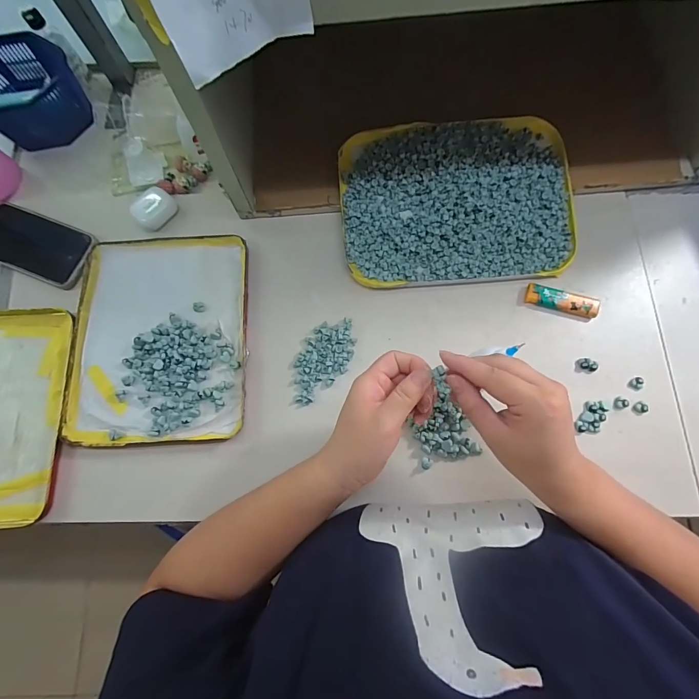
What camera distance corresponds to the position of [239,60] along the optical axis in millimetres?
259

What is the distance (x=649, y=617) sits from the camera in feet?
0.704

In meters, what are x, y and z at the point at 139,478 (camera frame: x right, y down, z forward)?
(-0.232, 0.143, 0.404)

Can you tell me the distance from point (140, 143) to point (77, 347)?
0.277 metres

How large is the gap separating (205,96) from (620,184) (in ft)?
1.581

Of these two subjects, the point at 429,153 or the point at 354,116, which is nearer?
the point at 429,153

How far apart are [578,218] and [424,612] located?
0.457m

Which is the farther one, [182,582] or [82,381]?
[82,381]

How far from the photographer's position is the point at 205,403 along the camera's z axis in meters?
0.410

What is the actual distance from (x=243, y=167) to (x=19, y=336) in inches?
13.46

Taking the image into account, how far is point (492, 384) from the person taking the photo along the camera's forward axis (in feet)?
0.863

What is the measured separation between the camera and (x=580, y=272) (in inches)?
17.04

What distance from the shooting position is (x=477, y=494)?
375 mm

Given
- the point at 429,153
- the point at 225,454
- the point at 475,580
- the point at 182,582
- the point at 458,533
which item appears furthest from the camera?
the point at 429,153

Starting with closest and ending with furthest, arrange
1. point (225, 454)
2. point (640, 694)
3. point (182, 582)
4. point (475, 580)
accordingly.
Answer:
1. point (640, 694)
2. point (475, 580)
3. point (182, 582)
4. point (225, 454)

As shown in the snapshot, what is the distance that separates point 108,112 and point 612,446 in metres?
0.775

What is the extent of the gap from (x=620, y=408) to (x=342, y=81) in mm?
535

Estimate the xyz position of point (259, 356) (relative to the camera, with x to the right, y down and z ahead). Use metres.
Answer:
(-0.104, 0.008, 0.420)

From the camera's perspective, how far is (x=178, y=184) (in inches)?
19.32

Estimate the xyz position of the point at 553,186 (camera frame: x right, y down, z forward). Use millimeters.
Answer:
(248, -199, 445)

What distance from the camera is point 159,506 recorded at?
1.292ft

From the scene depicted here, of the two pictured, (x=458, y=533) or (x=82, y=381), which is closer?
(x=458, y=533)

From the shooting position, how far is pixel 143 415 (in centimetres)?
41.0
